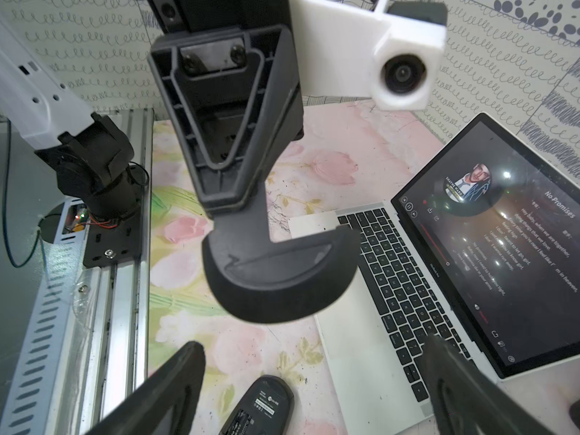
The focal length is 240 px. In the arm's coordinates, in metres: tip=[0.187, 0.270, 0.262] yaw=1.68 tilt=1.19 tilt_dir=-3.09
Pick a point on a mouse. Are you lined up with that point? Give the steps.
Mouse: at (257, 406)
Where the gripper would land if it went straight down: (313, 351)
Offset right in the picture ≈ -0.025 m
Offset up in the picture ≈ 0.002 m
Picture right, in the arm's axes = (cos(yaw), sin(yaw)) = (cos(1.68), sin(1.68)) = (-0.109, 0.994)
Picture up, in the arm's axes = (-sin(yaw), cos(yaw)) = (-0.994, -0.109)
Move = offset right * picture right + offset up * picture up = -0.025 * (-0.109, 0.994) + 0.002 * (-0.994, -0.109) = (0.001, -0.025) m
New position = tip + move = (0.187, 0.270) + (0.001, -0.025) = (0.188, 0.245) m
Distance to move = sqrt(0.001^2 + (-0.025)^2) = 0.025 m
Lined up (within 0.02 m)? 0.025 >= 0.02, so no
